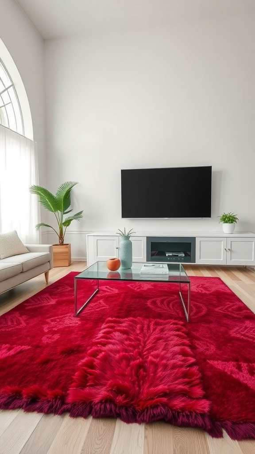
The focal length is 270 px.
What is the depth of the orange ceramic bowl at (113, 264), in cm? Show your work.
Opposite edges: (106, 264), (120, 264)
Physical size ~ 13.4 cm
Size in the image = 120 - 106 = 14 px
Distance from the camera = focal length * physical size / size in the image = 270 * 13.4 / 14 = 258.4 cm
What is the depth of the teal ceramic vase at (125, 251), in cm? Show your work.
Opposite edges: (125, 236), (125, 269)
Physical size ~ 32.8 cm
Size in the image = 269 - 236 = 33 px
Distance from the camera = focal length * physical size / size in the image = 270 * 32.8 / 33 = 268.4 cm
